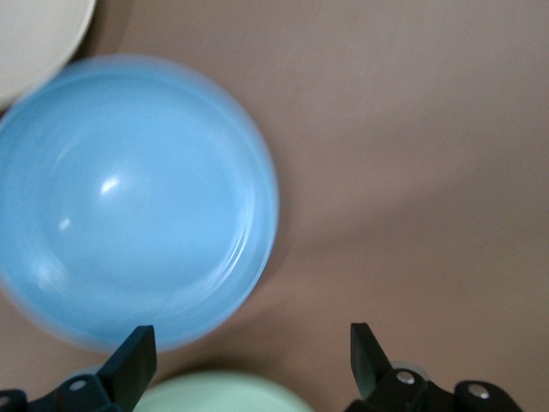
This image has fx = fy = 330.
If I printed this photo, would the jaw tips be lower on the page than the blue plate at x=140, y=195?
Yes.
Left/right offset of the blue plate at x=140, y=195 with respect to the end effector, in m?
0.086 meters to the left, approximately.
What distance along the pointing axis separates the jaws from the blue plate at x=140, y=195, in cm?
Roughly 8.2 centimeters.
